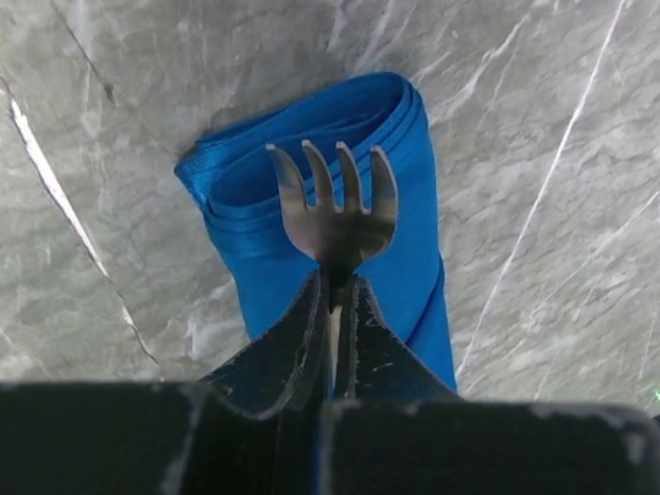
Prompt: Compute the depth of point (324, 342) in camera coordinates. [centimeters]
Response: around 9.8 centimeters

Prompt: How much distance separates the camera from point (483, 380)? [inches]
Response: around 12.7 inches

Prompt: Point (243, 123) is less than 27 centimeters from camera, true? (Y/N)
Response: Y

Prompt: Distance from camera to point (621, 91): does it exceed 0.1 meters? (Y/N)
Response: Y

